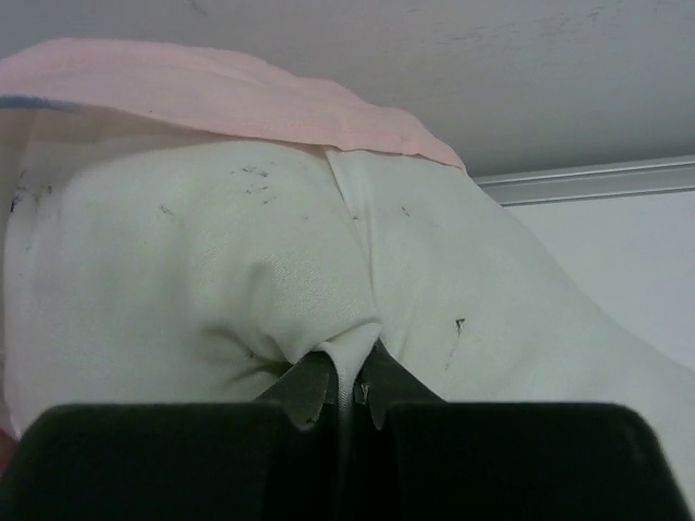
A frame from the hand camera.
For this image, determine the depth of the spot at (615, 24).
Options: 0.164 m | 0.321 m
0.321 m
Check whether the spot at (367, 369) lies at a greater depth than the spot at (101, 345).
Options: Yes | No
No
how far between the spot at (105, 289) and the spot at (615, 24)
Options: 0.114 m | 0.209 m | 0.385 m
0.385 m
The spot at (230, 25) or the spot at (105, 289): which one is farther away from the camera?
Options: the spot at (105, 289) | the spot at (230, 25)
the spot at (230, 25)
How far from the camera would you say the spot at (671, 49) is?
Options: 0.331 m | 0.679 m | 0.162 m
0.331 m
Please estimate how far the spot at (101, 345) lies from the spot at (230, 25).
Options: 0.305 m | 0.531 m | 1.615 m | 0.926 m
0.305 m
